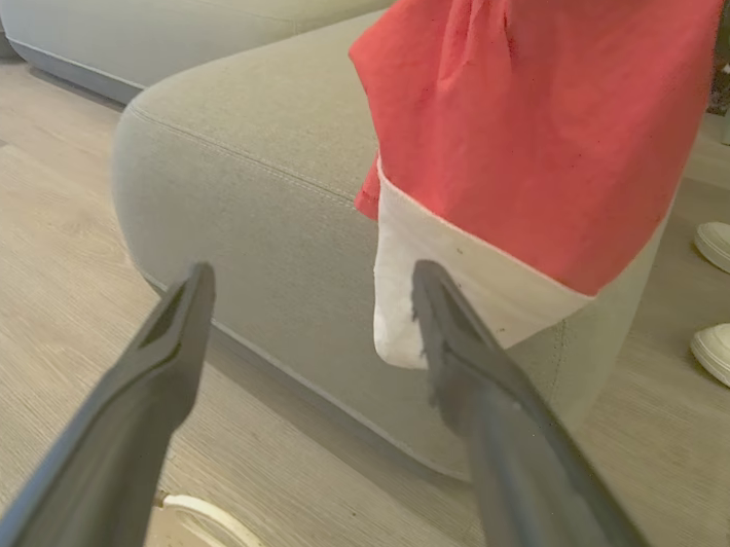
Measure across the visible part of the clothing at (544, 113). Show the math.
True size ≈ 14.3 cm
Opposite edges: (361, 38), (681, 170)
Apparent size = sqrt((681 - 361)^2 + (170 - 38)^2) = 346 px
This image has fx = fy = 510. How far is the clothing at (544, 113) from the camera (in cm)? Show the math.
Depth = focal length * true size / apparent size = 510 * 14.3 / 346 = 21.1 cm
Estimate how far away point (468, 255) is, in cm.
20.7
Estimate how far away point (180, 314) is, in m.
0.094
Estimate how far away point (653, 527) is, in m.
0.528
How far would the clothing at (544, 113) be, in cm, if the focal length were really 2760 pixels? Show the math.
Depth = focal length * true size / apparent size = 2760 * 14.3 / 346 = 114.1 cm
